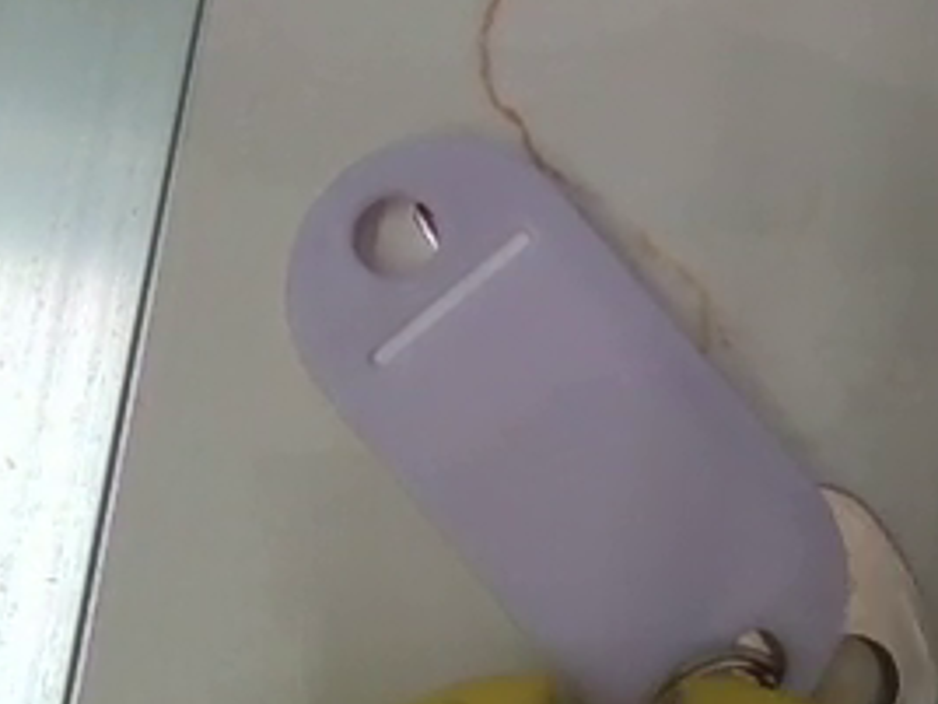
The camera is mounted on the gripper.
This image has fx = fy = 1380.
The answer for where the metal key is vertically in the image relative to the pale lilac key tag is down.
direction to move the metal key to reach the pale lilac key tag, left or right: left
